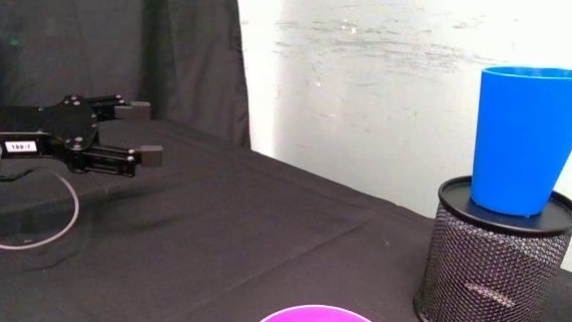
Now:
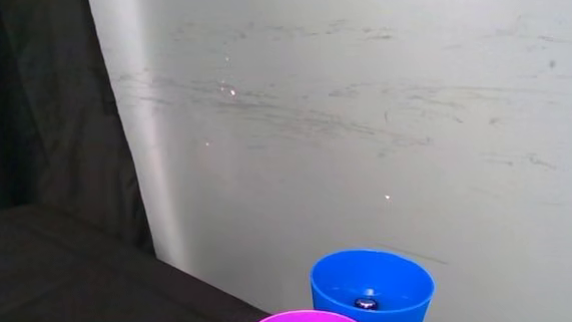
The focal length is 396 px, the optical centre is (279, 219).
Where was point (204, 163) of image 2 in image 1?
[313, 102]
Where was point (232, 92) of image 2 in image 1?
[353, 30]
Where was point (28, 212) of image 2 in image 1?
[160, 124]
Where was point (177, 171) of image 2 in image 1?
[284, 111]
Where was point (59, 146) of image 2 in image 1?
[188, 74]
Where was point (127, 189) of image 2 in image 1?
[239, 122]
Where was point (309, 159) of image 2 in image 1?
[421, 95]
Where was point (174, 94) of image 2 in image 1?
[294, 35]
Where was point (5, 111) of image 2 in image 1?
[153, 34]
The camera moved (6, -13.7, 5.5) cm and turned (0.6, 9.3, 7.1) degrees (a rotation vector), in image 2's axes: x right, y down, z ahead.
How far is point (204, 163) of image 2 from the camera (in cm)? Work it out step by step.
In image 1: (313, 102)
Lens distortion: small
Without the rotation = (313, 102) rotated by (-0.6, -9.3, -7.1) degrees = (234, 107)
Shift in y = 107 - 163 = -56 px
Pixels from centre = 107 - 219 = -112 px
Depth = (focal length × move down - pixels from centre × move ahead) / shift = (396 × (-13.7) - (-112) × 5.5) / (-56) = (-5425.2 - (-616)) / (-56) = -4809.2 / (-56) = 85.9 cm
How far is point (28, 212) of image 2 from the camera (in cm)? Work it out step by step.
In image 1: (160, 124)
Lens distortion: small
Without the rotation = (160, 124) rotated by (-0.6, -9.3, -7.1) degrees = (75, 143)
Shift in y = 143 - 212 = -69 px
Pixels from centre = 143 - 219 = -76 px
Depth = (focal length × move down - pixels from centre × move ahead) / shift = (396 × (-13.7) - (-76) × 5.5) / (-69) = (-5425.2 - (-418)) / (-69) = -5007.2 / (-69) = 72.6 cm
